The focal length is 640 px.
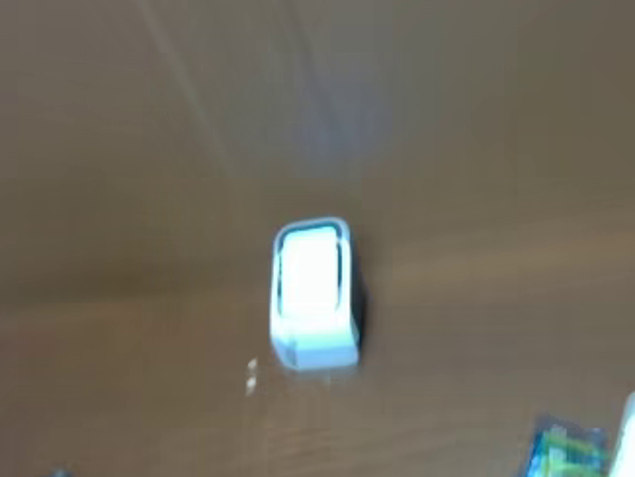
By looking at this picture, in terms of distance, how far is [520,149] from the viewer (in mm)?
650

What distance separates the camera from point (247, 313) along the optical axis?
79.7cm

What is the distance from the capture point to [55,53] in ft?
2.25

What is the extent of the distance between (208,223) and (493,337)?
14.85 inches

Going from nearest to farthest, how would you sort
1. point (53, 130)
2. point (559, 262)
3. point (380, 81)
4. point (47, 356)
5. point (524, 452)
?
point (524, 452) → point (380, 81) → point (559, 262) → point (53, 130) → point (47, 356)

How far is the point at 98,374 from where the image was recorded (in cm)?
80.7

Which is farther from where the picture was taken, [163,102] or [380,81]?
[163,102]

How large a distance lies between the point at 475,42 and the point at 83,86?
41.2 cm

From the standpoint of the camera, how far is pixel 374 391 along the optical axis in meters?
0.64

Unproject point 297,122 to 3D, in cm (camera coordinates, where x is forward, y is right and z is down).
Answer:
(68.4, -1.8, -12.2)

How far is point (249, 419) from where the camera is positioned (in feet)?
2.19

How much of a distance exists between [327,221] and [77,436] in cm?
37.4

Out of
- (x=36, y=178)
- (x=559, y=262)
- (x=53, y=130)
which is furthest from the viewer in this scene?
(x=36, y=178)

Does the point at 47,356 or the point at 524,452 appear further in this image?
the point at 47,356

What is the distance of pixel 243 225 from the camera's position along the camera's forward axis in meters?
0.80

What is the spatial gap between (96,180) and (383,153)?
1.154ft

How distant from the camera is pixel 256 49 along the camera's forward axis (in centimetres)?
63.6

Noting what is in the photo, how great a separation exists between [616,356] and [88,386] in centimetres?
60.9

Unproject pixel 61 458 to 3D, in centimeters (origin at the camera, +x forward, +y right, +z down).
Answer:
(72.3, -28.2, 24.5)

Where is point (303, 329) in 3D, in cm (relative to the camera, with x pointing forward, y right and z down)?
(65.7, -1.2, 9.4)

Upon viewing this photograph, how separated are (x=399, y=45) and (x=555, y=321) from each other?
0.31 m

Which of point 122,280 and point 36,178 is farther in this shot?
point 122,280

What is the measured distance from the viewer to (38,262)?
3.028ft
